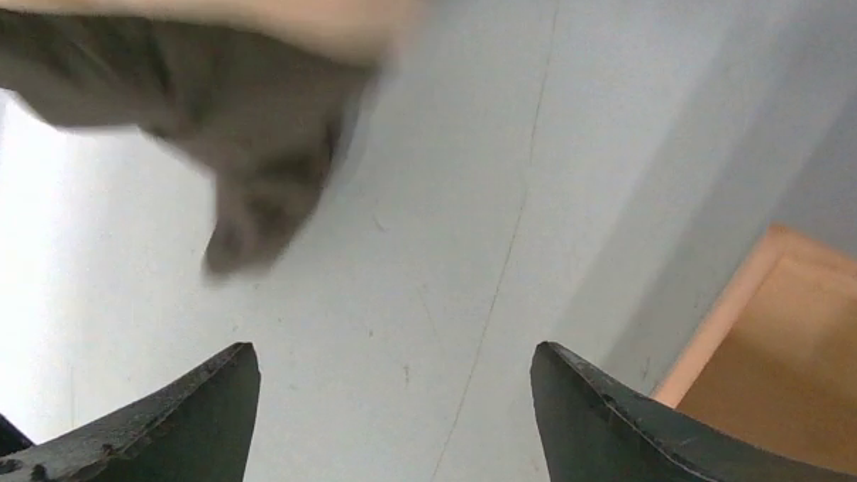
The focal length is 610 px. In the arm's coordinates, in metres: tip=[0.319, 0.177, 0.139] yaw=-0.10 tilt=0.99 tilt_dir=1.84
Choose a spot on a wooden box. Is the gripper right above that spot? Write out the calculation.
Wooden box: at (832, 367)
Going straight down, the gripper lands at: (536, 329)
Offset right in the picture ≈ 0.104 m
Offset up in the picture ≈ -0.010 m
Picture right, in the arm's axes = (cos(yaw), sin(yaw)) = (cos(-0.10), sin(-0.10)) = (0.995, -0.100)
Picture up, in the arm's axes = (-sin(yaw), cos(yaw)) = (0.100, 0.995)
Move = offset right * picture right + offset up * picture up = 0.104 * (0.995, -0.100) + (-0.010) * (0.100, 0.995) = (0.102, -0.020) m
Goal = tip + move = (0.319, 0.177) + (0.102, -0.020) = (0.421, 0.157) m
Distance to move = sqrt(0.102^2 + (-0.020)^2) = 0.104 m
Lined up (within 0.02 m)? 0.104 >= 0.02, so no
